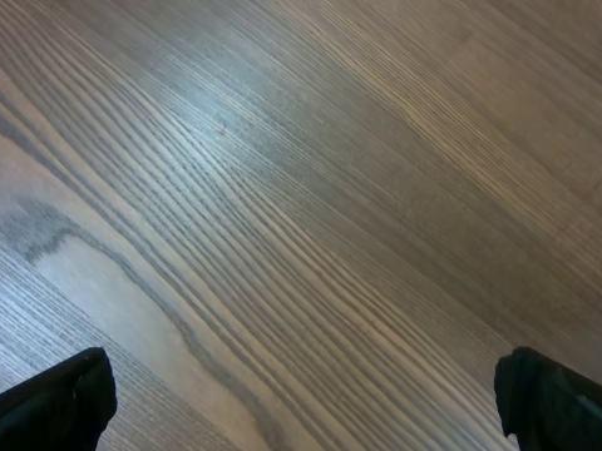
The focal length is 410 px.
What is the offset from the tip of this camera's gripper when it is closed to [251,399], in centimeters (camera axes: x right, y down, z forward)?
(-3.8, 9.2, 20.0)

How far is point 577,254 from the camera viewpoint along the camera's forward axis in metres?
0.320

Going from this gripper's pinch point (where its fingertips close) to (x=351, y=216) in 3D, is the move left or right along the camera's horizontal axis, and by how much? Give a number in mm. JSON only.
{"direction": "right", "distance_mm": 37}

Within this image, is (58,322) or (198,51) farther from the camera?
(198,51)

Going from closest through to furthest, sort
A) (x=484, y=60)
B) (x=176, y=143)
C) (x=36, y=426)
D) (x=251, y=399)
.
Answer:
(x=36, y=426), (x=251, y=399), (x=176, y=143), (x=484, y=60)

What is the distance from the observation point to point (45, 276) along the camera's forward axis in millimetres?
300

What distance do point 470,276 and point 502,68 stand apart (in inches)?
7.07

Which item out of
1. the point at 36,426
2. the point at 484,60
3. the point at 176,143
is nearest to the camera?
the point at 36,426

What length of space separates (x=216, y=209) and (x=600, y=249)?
310 millimetres

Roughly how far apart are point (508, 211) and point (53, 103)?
0.367 m

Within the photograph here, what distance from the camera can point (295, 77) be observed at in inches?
12.91

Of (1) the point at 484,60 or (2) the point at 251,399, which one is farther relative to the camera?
(1) the point at 484,60

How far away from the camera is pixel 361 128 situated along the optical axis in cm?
32.5

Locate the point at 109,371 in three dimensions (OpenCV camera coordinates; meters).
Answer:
(-0.045, 0.034, 0.096)

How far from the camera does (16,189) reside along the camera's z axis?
307 mm

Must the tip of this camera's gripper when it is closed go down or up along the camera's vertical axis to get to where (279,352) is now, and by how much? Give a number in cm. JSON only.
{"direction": "down", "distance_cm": 6.0}

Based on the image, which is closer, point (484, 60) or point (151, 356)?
point (151, 356)

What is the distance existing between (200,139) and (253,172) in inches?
1.92

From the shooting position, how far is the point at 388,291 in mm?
309

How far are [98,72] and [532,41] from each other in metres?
0.362

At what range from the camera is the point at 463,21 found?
344 mm

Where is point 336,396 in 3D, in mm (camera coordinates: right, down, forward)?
(26, 126, 298)

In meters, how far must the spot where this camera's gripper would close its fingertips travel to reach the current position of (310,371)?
0.217

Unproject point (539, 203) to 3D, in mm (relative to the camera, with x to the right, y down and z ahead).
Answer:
(195, -18, 324)

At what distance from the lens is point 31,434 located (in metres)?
0.072

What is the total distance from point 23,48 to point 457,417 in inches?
17.23

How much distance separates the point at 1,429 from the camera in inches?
2.57
